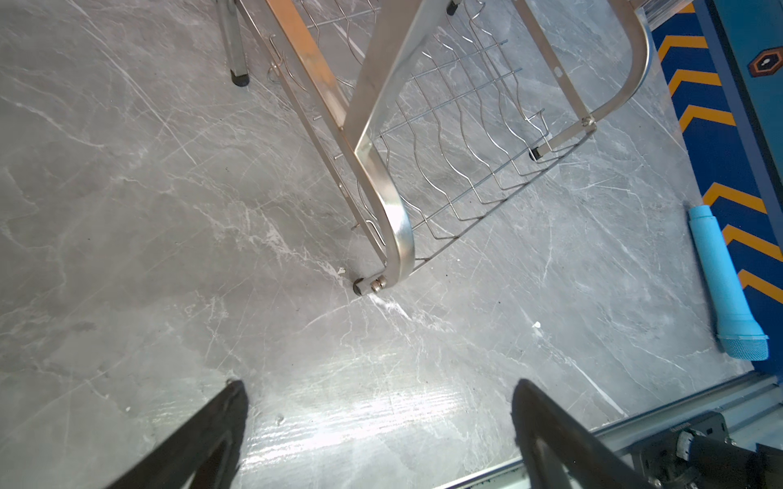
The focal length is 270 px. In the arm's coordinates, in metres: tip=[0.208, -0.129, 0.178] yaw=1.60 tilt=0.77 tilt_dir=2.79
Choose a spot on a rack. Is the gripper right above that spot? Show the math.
Rack: pixel (482, 150)
Spot straight below the gripper: (315, 346)
Gap right in the picture ≈ 0.204 m
Gap up in the picture ≈ 0.220 m
Picture right, in the arm's axes = (cos(yaw), sin(yaw)) = (cos(1.60), sin(1.60)) = (-0.029, 1.000)
Picture up, in the arm's axes = (-sin(yaw), cos(yaw)) = (-1.000, -0.029)
Move = gap right * picture right + gap up * picture up = 0.204 * (-0.029, 1.000) + 0.220 * (-1.000, -0.029) = (-0.226, 0.198) m
New position = tip + move = (0.208, -0.129) + (-0.226, 0.198) = (-0.018, 0.069) m
Distance to move = sqrt((-0.226)^2 + 0.198^2) = 0.300 m
Lined up (within 0.02 m)? 0.300 >= 0.02, so no
